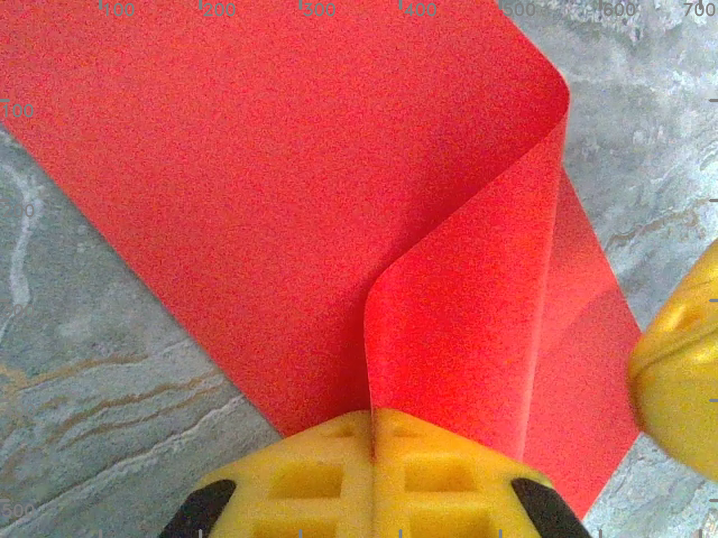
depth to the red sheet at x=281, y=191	8.4 centimeters
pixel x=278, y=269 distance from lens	8.4 centimeters
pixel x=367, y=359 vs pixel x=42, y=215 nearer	pixel x=42, y=215
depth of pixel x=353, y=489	6.2 centimeters
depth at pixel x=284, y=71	8.4 centimeters
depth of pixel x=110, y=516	7.4 centimeters
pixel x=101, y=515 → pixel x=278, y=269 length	5.1 centimeters
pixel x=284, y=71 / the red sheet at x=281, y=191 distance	2.3 centimeters
